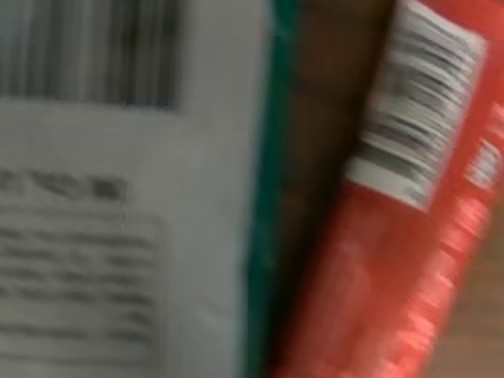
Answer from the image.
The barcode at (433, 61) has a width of 0.016 m.
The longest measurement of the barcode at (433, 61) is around 0.032 m.
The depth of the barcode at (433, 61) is 0.111 m.
